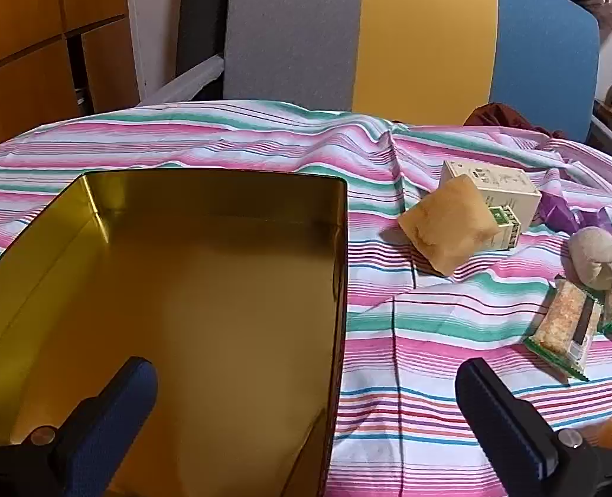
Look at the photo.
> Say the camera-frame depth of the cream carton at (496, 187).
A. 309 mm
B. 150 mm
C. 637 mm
A.
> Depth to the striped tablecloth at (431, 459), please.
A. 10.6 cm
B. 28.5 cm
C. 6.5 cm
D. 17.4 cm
D.
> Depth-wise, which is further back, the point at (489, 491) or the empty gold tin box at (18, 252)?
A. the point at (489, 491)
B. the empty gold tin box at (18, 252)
B.
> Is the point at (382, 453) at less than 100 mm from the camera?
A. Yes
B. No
B.
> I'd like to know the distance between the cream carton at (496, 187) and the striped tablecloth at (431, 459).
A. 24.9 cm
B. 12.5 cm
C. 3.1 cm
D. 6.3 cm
A.
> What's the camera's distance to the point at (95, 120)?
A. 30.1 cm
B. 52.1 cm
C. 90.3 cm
B.
